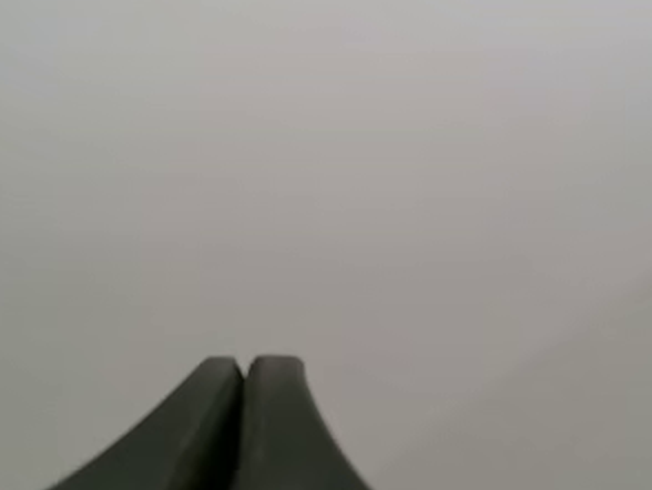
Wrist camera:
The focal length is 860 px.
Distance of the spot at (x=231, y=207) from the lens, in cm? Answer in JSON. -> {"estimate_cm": 39.4}
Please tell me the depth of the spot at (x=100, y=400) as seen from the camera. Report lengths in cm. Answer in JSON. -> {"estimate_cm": 40.9}
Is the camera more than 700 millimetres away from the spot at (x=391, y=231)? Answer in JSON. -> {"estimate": false}
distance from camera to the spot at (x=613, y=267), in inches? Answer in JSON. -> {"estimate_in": 16.6}
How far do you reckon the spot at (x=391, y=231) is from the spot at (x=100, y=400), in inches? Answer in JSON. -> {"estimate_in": 6.1}
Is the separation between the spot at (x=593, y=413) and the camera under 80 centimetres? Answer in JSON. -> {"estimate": true}
